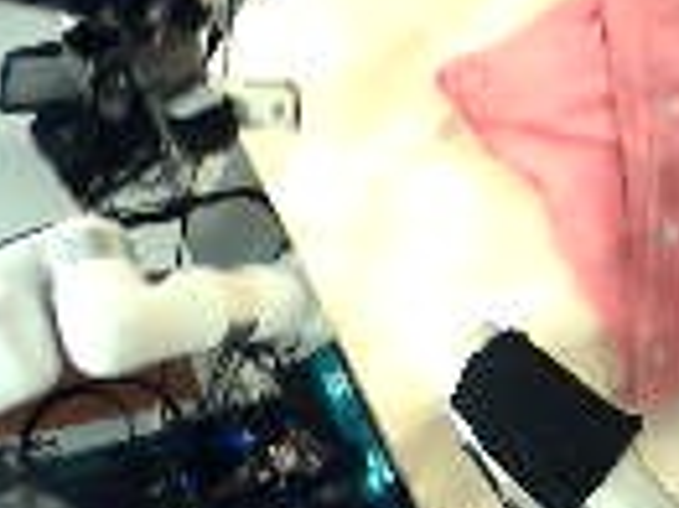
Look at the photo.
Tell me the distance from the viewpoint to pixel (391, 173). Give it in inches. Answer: The camera is 16 inches from pixel (391, 173).
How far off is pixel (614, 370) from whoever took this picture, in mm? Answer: Roughly 272 millimetres.
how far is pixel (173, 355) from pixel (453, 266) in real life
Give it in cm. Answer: Somewhere around 29 centimetres.
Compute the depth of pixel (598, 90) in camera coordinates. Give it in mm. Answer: It's about 236 millimetres away.
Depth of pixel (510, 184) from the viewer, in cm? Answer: Depth: 33 centimetres.
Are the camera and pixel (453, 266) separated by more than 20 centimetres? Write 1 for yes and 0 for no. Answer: 1
